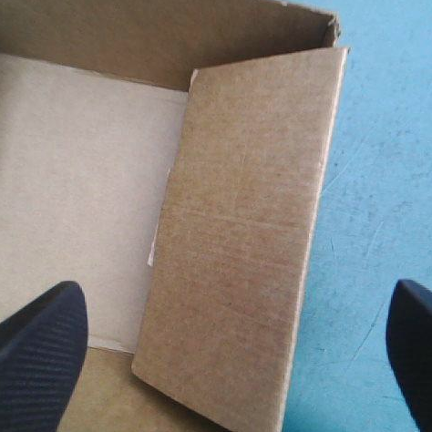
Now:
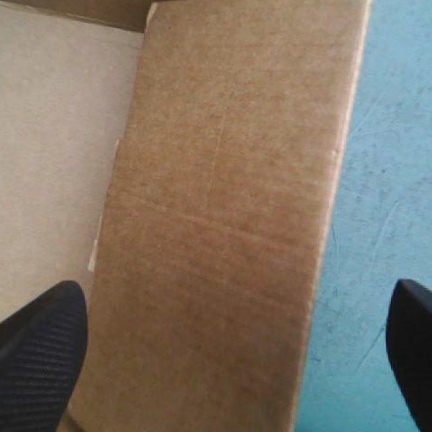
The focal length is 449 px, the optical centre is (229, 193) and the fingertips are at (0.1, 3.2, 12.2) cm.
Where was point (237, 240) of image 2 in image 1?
[255, 228]
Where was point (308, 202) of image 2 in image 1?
[303, 197]
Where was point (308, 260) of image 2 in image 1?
[303, 235]
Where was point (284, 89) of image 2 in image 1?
[287, 124]
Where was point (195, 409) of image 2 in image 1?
[227, 347]
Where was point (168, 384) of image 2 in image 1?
[207, 333]
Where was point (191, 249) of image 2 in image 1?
[224, 239]
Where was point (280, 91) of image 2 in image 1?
[284, 126]
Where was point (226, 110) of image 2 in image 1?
[247, 141]
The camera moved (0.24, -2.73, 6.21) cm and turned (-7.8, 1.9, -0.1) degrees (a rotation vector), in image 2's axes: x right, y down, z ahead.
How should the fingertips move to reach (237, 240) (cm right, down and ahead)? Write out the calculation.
Match in image 1: (255, 228)
Lens distortion: small
Without the rotation = (255, 228) rotated by (7.8, -1.9, 0.1) degrees = (240, 167)
Disparity in y = 167 − 240 = -73 px
Pixels from centre = 167 − 193 = -26 px
Depth = (focal length × move down − pixels from centre × move ahead) / disparity = (449 × (-2.73) − (-26) × 6.21) / (-73) = (-1225.77 − (-161.46)) / (-73) = -1064.31 / (-73) = 14.6 cm
Right of the camera = (x − centre x) × depth / focal length = (237 − 229) × 14.6 / 449 = 0.3 cm
Down from the camera = (y − centre y) × depth / focal length = (240 − 193) × 14.6 / 449 = 1.5 cm
Offset = (right, down, depth) − fingertips = (0.3, 1.5, 14.6) − (0.1, 3.2, 12.2) = (0.2, -1.7, 2.4) cm
Between the fingers? no
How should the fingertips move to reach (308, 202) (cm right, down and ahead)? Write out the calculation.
Match in image 1: (303, 197)
Lens distortion: small
Without the rotation = (303, 197) rotated by (7.8, -1.9, 0.1) degrees = (288, 136)
Disparity in y = 136 − 202 = -66 px
Pixels from centre = 136 − 193 = -57 px
Depth = (focal length × move down − pixels from centre × move ahead) / disparity = (449 × (-2.73) − (-57) × 6.21) / (-66) = (-1225.77 − (-353.97)) / (-66) = -871.8 / (-66) = 13.2 cm
Right of the camera = (x − centre x) × depth / focal length = (308 − 229) × 13.2 / 449 = 2.3 cm
Down from the camera = (y − centre y) × depth / focal length = (202 − 193) × 13.2 / 449 = 0.3 cm
Offset = (right, down, depth) − fingertips = (2.3, 0.3, 13.2) − (0.1, 3.2, 12.2) = (2.2, -2.9, 1.0) cm
Between the fingers? no
